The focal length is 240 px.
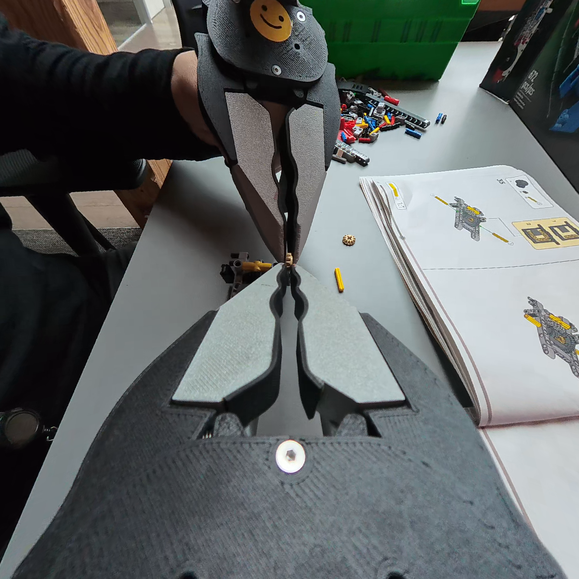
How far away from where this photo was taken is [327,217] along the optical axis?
0.869ft

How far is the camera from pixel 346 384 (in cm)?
6.9

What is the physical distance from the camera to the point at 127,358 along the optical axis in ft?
0.615

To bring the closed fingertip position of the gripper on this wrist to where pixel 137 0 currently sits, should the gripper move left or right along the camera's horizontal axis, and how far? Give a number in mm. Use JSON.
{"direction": "left", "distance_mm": 1784}

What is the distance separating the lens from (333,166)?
1.023ft

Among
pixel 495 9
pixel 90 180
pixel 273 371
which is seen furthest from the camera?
pixel 495 9

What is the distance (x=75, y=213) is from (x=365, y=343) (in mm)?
536

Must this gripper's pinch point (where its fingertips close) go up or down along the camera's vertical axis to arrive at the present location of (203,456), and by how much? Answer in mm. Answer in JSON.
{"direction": "down", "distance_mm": 48}

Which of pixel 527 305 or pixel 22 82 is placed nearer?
pixel 527 305

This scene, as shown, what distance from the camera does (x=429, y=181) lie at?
0.291 metres

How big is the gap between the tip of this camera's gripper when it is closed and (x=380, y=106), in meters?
0.357

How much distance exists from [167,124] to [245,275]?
16.6 cm

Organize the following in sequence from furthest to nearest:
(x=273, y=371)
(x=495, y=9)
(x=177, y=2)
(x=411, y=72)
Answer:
1. (x=177, y=2)
2. (x=495, y=9)
3. (x=411, y=72)
4. (x=273, y=371)

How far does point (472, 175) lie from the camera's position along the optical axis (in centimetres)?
29.7

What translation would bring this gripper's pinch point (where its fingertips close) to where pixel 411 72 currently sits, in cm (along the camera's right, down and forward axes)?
(21.7, -37.0, 27.8)

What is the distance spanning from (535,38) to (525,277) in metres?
0.388

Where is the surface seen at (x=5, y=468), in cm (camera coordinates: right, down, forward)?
(-22.9, 14.4, 19.6)

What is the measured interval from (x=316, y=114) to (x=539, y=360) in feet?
0.740

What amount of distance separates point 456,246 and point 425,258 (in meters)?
0.041

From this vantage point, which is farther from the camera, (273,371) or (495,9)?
(495,9)

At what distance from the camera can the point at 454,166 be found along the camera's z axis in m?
0.308

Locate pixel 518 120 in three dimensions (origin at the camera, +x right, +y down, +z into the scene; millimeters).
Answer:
(343, -253, 363)

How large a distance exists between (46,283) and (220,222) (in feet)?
0.637

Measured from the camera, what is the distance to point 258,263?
203mm

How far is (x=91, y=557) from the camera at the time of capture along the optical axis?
38 millimetres

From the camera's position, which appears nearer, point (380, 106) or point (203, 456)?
point (203, 456)

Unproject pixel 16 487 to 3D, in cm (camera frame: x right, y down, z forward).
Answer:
(-23.0, 16.7, 20.5)
